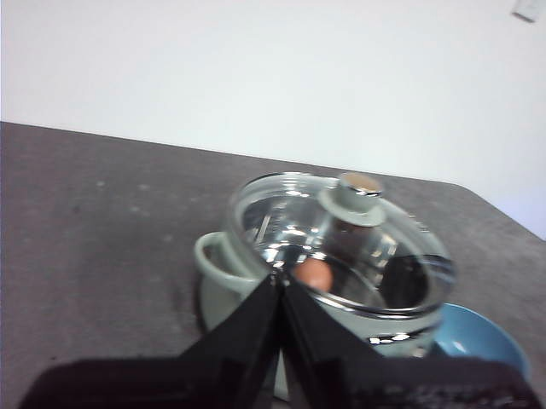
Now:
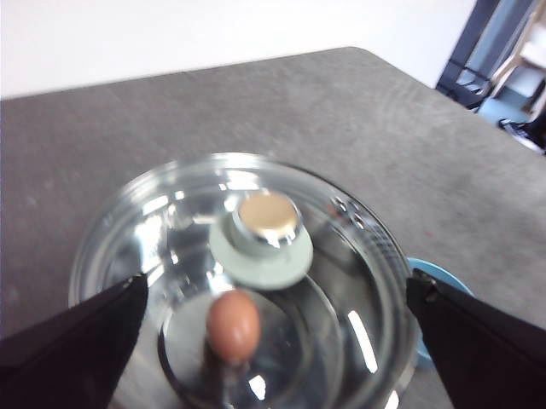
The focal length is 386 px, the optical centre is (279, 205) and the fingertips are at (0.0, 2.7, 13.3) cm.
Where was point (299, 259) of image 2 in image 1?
[374, 218]
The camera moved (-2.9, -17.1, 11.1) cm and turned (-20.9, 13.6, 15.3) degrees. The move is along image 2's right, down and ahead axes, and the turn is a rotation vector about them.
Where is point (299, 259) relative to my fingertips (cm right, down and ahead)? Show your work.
Match in image 1: (374, 218)
Lens distortion: small
Corrected for the turn = (374, 218) rotated by (20.9, -13.6, -15.3) degrees = (264, 60)
Parallax in y = 60 - 259 = -199 px
Pixels from centre = 60 - 205 = -145 px
Depth = (focal length · move down - pixels from centre · move ahead) / parallax = (386 · (-17.1) - (-145) · 11.1) / (-199) = (-6600.6 - (-1609.5)) / (-199) = -4991.1 / (-199) = 25.1 cm
Right of the camera = (x - centre x) · depth / focal length = (299 - 279) · 25.1 / 386 = 1.3 cm
Down from the camera = (y - centre y) · depth / focal length = (259 - 205) · 25.1 / 386 = 3.5 cm
Offset = (right, down, depth) - fingertips = (1.3, 3.5, 25.1) - (0.0, 2.7, 13.3) = (1.3, 0.8, 11.8) cm
Between the fingers? no
